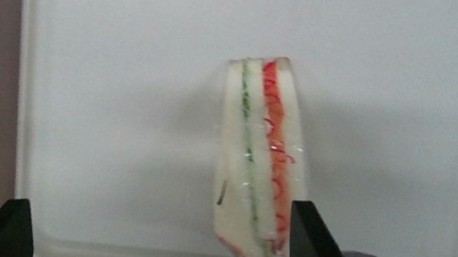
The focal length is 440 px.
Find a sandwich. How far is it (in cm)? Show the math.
Location: (261, 157)
Endpoints: (216, 160), (305, 160)
Size in pixels = 305 - 216 = 89 px
Actual size ≈ 6.5 cm
Distance = focal length × actual size / size in pixels = 440 × 6.5 / 89 = 32.1 cm
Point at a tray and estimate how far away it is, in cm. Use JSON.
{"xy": [114, 82], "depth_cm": 35.0}
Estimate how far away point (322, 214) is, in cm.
35.7
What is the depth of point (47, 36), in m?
0.347
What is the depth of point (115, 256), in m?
0.369
